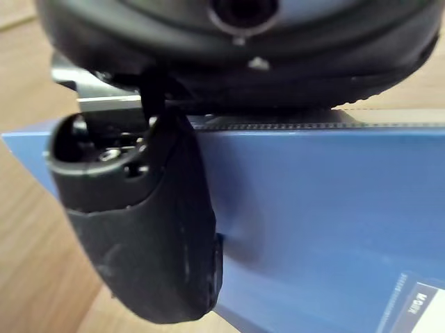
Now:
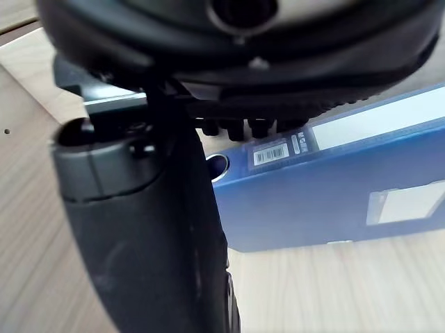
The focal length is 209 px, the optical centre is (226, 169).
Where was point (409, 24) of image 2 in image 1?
on the gripper
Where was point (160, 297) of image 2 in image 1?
on the gripper
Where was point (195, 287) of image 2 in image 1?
on the gripper
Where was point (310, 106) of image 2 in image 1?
on the gripper
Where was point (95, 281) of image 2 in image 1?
on the gripper
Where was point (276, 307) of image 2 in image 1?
hidden
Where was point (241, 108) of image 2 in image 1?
on the gripper
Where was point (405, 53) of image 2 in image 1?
on the gripper
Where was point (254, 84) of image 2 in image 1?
on the gripper
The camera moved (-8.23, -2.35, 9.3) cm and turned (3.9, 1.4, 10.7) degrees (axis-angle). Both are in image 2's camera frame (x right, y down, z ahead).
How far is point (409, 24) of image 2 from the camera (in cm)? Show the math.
Same point in image 1: it moves with the camera, so can't triangulate
Depth ≈ 4.3 cm
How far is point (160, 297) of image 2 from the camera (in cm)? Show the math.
Same point in image 1: it moves with the camera, so can't triangulate
Depth ≈ 6.2 cm
